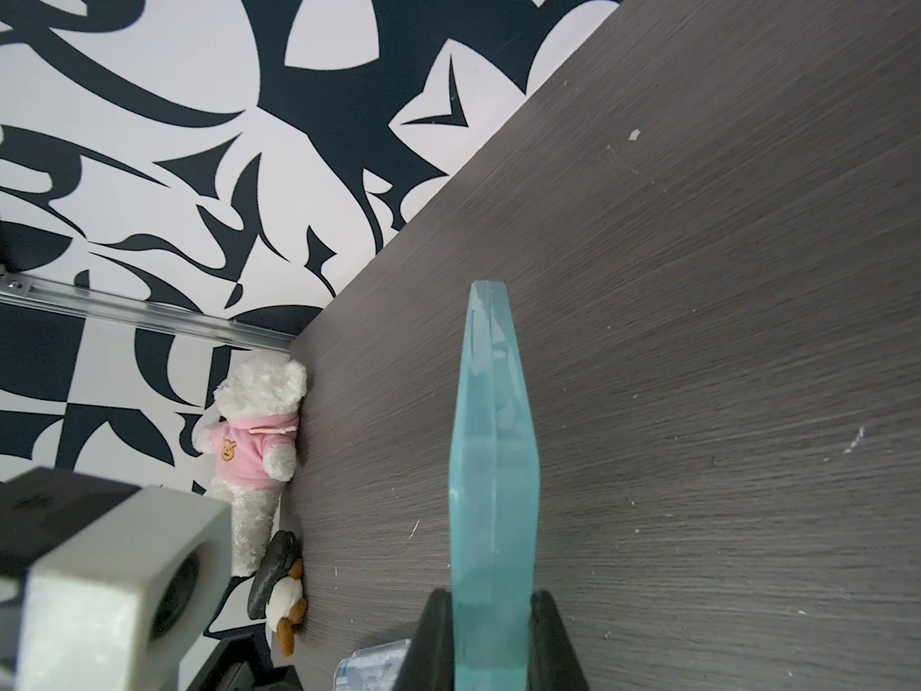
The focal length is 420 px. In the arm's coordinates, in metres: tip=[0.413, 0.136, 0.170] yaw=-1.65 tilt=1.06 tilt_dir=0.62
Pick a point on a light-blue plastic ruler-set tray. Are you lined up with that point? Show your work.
Light-blue plastic ruler-set tray: at (500, 678)
Where the gripper would land if lowered vertically: (758, 555)
Offset right in the picture ≈ 0.013 m (as if seen from straight overhead; perspective puts the point's pixel left of the landing spot)
Offset up in the picture ≈ -0.006 m
Picture right, in the arm's axes = (cos(yaw), sin(yaw)) = (cos(-1.65), sin(-1.65)) = (-0.079, -0.997)
Picture up, in the arm's axes = (-sin(yaw), cos(yaw)) = (0.997, -0.079)
Move = offset right · picture right + offset up · picture up = 0.013 · (-0.079, -0.997) + (-0.006) · (0.997, -0.079) = (-0.007, -0.012) m
New position = tip + move = (0.413, 0.136) + (-0.007, -0.012) = (0.406, 0.124) m
Distance to move = √((-0.007)² + (-0.012)²) = 0.014 m
Lined up (within 0.02 m)? 0.014 < 0.02, so yes
